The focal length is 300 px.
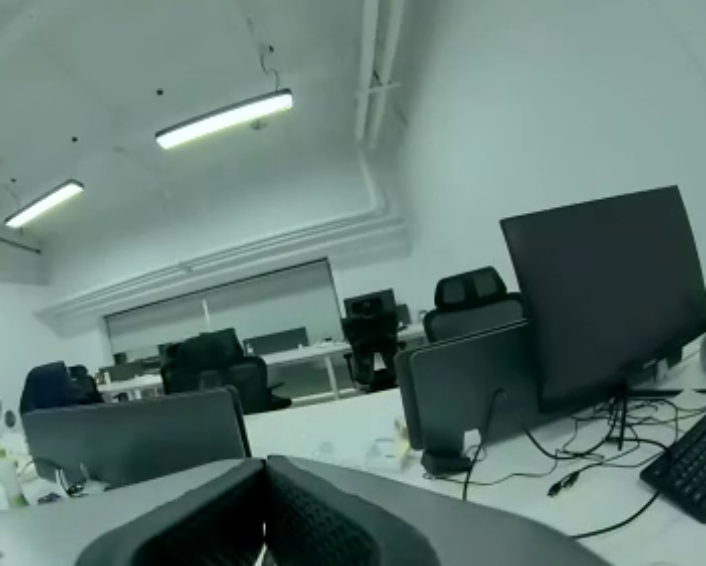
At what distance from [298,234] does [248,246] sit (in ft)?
1.853

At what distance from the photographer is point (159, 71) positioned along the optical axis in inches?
76.68

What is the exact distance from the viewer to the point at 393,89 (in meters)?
2.904

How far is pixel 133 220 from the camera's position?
3421mm

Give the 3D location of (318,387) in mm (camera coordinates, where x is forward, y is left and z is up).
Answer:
(3416, 369, -1223)

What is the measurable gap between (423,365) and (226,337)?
1.007 metres

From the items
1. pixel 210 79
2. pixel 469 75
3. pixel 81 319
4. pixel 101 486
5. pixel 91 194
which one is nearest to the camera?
pixel 101 486

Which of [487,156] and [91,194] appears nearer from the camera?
[487,156]

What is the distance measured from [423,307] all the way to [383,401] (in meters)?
2.598

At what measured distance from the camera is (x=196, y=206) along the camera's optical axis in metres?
3.484

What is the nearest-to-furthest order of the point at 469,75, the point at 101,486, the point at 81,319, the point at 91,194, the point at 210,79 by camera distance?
the point at 101,486
the point at 469,75
the point at 210,79
the point at 91,194
the point at 81,319

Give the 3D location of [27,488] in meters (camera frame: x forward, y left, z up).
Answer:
(0.468, 0.980, -0.655)

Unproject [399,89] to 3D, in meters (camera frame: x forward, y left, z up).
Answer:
(2.769, -0.516, 1.850)

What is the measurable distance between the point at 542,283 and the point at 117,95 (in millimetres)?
3211

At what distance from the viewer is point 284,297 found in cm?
370.5

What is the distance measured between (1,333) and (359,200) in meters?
5.070

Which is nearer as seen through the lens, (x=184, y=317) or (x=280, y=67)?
(x=280, y=67)

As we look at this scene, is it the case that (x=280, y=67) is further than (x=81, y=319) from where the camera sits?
No

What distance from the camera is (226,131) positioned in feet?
9.923

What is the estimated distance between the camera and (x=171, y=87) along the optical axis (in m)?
2.168

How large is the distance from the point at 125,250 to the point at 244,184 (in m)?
1.912

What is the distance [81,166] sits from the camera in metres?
2.457

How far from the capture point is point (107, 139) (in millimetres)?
2336
